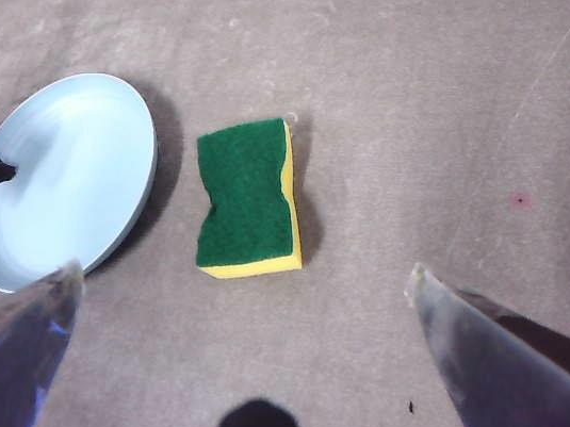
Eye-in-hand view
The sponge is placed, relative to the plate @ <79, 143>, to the right in this shot.
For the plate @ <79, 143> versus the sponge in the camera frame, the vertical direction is up.
